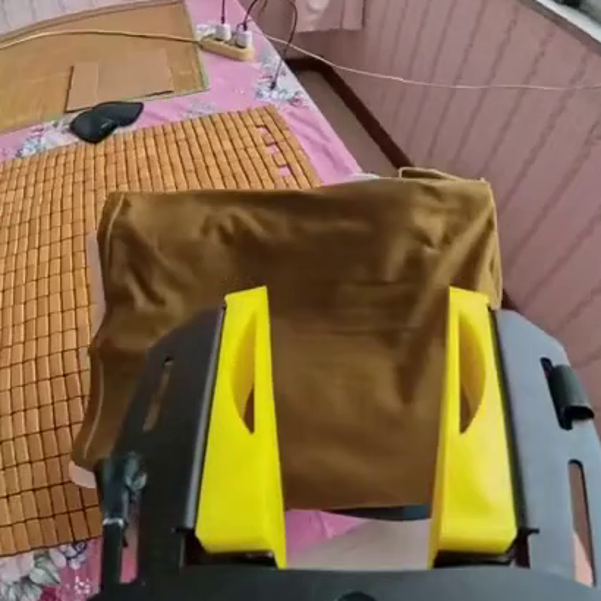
farther of the spot at (x=52, y=72) and the spot at (x=346, y=436):
the spot at (x=52, y=72)
farther of the spot at (x=569, y=311) and the spot at (x=74, y=524):
the spot at (x=569, y=311)
farther of the spot at (x=144, y=75) and the spot at (x=368, y=257):
the spot at (x=144, y=75)
